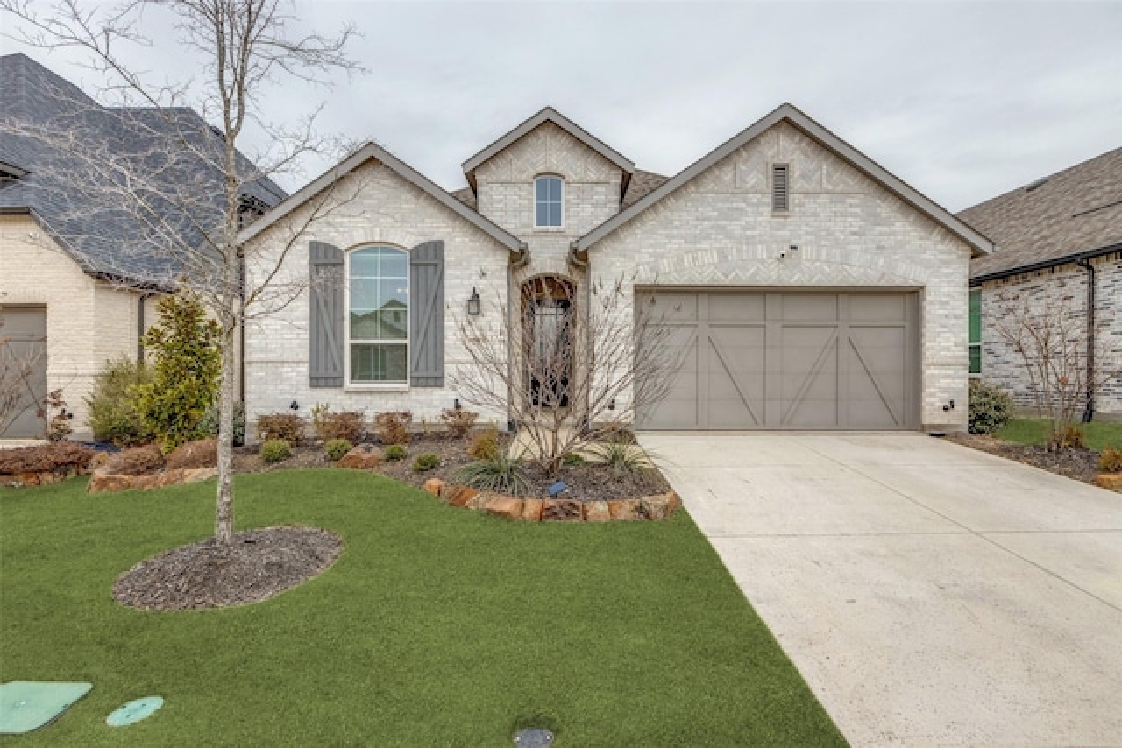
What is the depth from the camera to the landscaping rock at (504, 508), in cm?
543.6
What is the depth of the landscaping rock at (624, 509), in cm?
537.5
